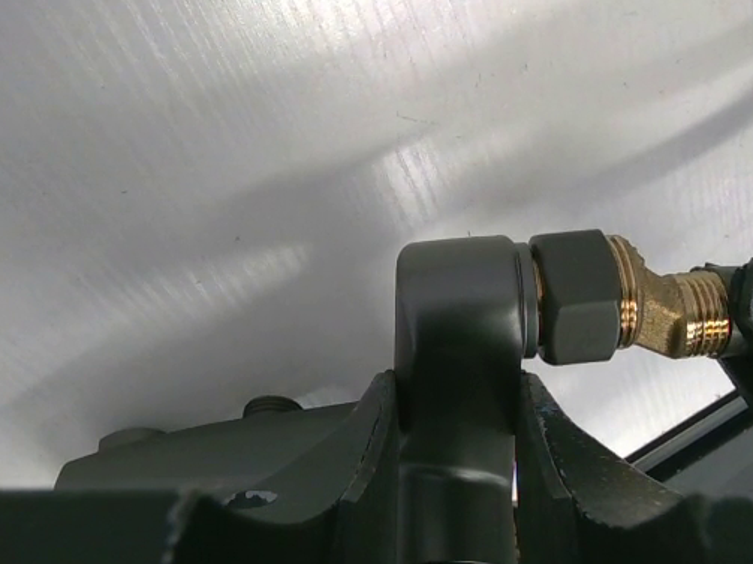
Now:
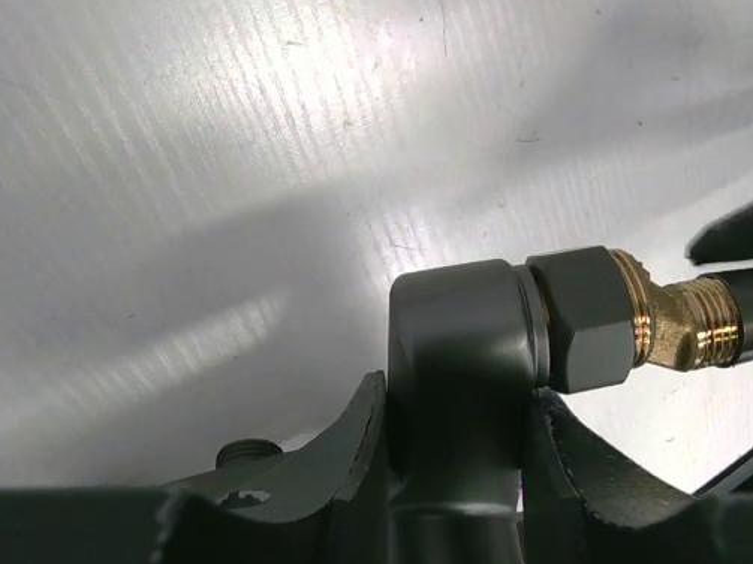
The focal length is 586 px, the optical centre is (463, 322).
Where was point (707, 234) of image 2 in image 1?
moved
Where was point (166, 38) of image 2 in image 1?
out of view
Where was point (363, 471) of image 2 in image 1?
on the gripper
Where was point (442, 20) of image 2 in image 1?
out of view
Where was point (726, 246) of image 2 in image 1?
moved
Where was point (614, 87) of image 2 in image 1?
out of view
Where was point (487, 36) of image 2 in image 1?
out of view
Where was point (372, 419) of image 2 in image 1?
on the gripper
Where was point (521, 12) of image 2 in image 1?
out of view
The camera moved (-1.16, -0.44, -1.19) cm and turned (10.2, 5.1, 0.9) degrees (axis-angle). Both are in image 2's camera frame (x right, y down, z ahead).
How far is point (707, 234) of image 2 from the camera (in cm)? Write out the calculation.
In image 1: it moved, so can't triangulate
Depth ≈ 13.8 cm
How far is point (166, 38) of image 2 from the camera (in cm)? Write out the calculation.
In image 1: out of view, so can't triangulate
Depth ≈ 14.1 cm
